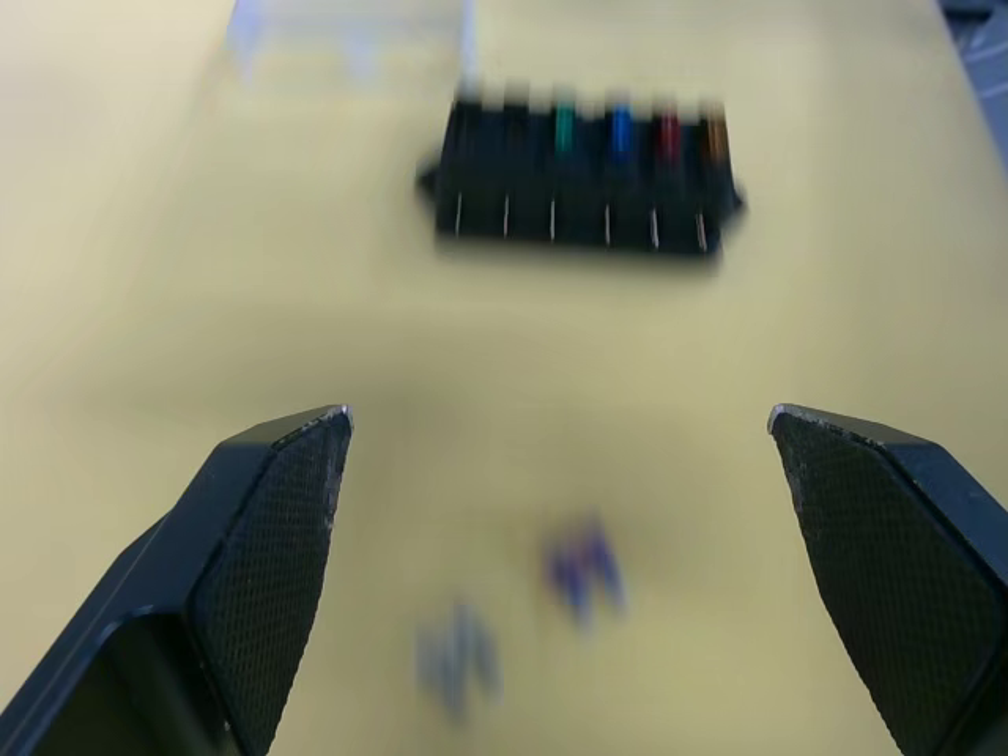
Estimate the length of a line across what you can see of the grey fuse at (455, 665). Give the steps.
True size ≈ 1.8 cm
Edge pixels: (426, 689), (492, 637)
Size in pixels = sqrt((492 - 426)^2 + (689 - 637)^2) = 84 px
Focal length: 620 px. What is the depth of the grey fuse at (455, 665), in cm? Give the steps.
Distance from the camera = focal length * true size / size in pixels = 620 * 1.8 / 84 = 13.3 cm
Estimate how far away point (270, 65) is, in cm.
25.4
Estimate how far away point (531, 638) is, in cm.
13.9
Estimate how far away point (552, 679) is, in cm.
13.4
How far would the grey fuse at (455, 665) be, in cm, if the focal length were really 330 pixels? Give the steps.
Distance from the camera = focal length * true size / size in pixels = 330 * 1.8 / 84 = 7.1 cm
